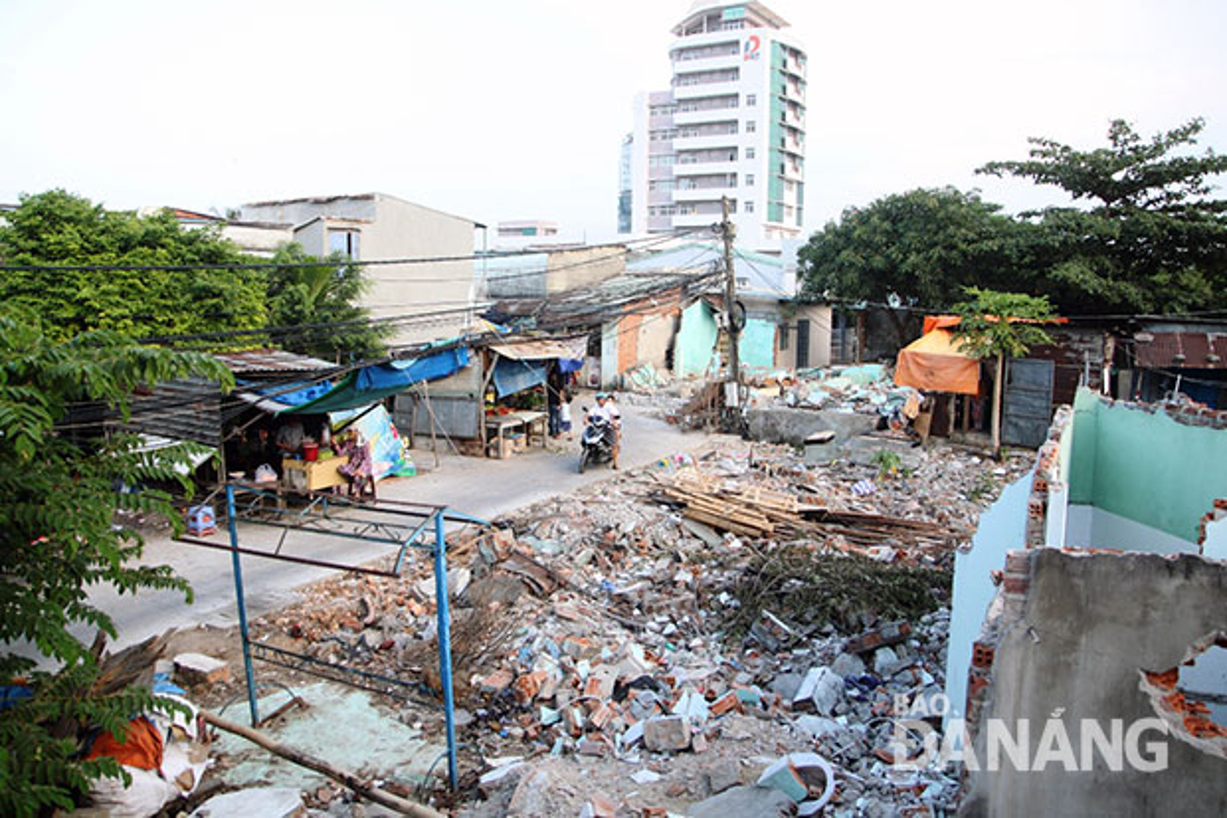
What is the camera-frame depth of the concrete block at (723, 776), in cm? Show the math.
Edges: (704, 782), (742, 767)
Actual size across the view ≈ 28.5 cm
Size in the image = √((742 − 704)² + (782 − 767)²) = 41 px
Focal length ≈ 780 px
Distance from the camera = focal length × actual size / size in the image = 780 × 28.5 / 41 = 542.2 cm
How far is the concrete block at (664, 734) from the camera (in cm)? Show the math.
Edges: (643, 734), (692, 734)
Actual size across the view ≈ 38.4 cm
Size in the image = 692 − 643 = 49 px
Distance from the camera = focal length × actual size / size in the image = 780 × 38.4 / 49 = 611.3 cm
